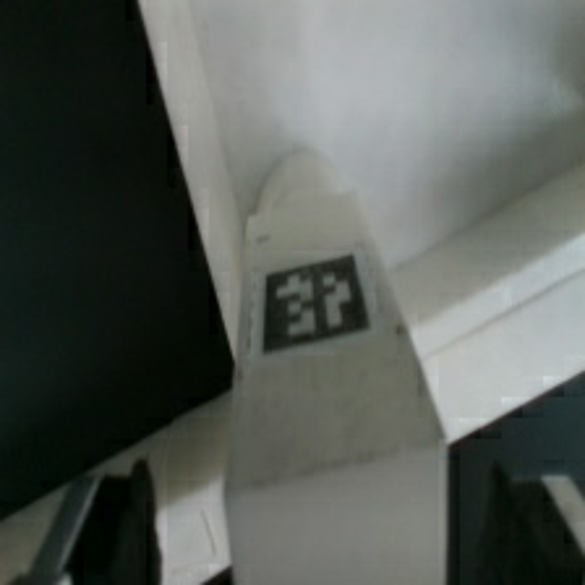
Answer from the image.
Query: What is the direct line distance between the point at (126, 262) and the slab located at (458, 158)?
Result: They're about 4.6 inches apart.
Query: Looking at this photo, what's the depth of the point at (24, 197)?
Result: The camera is 5.4 inches from the point at (24, 197).
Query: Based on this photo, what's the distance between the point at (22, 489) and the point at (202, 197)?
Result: 4.5 inches
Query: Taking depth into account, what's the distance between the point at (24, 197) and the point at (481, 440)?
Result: Straight line: 7.0 inches.
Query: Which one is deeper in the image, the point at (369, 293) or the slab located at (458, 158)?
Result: The slab located at (458, 158) is the more distant one.
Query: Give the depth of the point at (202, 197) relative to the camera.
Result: The camera is 4.5 inches from the point at (202, 197).
